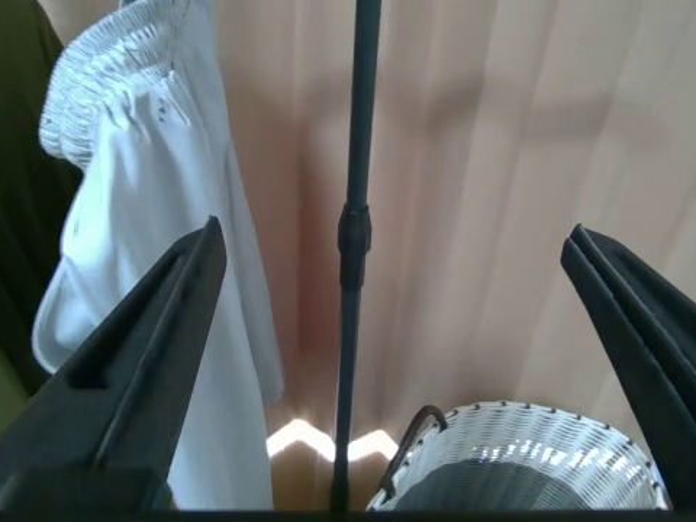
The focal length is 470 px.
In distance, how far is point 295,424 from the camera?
1.111 meters

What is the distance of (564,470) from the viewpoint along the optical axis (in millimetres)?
760

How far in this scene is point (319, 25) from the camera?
62.2 cm

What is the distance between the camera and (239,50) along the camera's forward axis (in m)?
0.637

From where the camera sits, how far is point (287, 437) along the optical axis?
1089 millimetres

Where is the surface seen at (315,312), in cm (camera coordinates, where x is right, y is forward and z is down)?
(-6.5, 93.5, 10.2)

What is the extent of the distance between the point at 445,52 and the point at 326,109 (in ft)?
0.615

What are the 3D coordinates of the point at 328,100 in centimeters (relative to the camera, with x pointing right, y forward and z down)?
(-2.9, 68.7, -23.3)

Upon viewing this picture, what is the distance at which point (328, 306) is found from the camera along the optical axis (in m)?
0.925

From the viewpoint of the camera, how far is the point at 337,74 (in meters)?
0.663

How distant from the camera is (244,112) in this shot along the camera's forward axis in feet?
2.270

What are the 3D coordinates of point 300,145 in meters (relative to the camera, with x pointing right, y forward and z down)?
(-0.073, 0.726, -0.177)

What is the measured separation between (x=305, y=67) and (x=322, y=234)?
281 millimetres

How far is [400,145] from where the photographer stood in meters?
0.745
